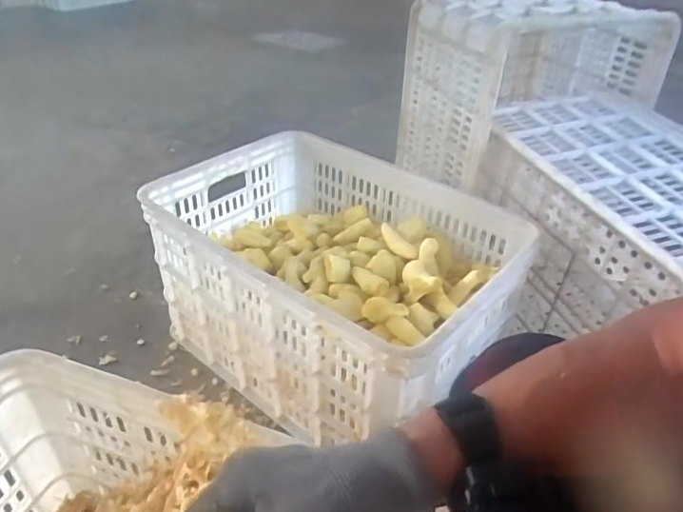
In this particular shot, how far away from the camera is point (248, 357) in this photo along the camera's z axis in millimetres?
796

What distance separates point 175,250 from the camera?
79.6 centimetres

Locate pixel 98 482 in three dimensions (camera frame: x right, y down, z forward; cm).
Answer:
(-28.7, 26.8, 62.9)

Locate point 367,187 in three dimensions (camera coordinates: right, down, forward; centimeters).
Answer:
(4.7, -12.3, 95.3)

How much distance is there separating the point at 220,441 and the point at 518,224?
528mm

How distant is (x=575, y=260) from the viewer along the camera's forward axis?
29.54 inches

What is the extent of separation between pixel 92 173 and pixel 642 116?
1.301 m

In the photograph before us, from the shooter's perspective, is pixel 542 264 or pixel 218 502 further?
pixel 542 264

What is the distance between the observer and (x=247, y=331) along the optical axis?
761mm

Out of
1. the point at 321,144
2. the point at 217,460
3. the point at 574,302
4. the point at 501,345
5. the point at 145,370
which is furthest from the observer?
the point at 321,144

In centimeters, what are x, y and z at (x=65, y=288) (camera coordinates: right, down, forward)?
(-58.1, 6.9, 112.3)

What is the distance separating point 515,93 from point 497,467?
1206 mm

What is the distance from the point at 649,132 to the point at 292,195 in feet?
2.125

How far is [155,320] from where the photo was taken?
3.243 feet

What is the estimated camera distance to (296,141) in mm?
1024

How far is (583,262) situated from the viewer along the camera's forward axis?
73.5 centimetres

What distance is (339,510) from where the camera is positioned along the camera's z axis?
23.2 cm

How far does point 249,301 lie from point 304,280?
0.132 meters

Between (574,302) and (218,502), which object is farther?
(574,302)

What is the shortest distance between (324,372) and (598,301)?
1.251ft

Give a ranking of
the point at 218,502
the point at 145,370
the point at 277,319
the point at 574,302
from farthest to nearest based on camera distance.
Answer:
the point at 145,370, the point at 574,302, the point at 277,319, the point at 218,502

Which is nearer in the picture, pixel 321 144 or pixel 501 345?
pixel 501 345

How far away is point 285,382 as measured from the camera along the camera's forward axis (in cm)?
74.8
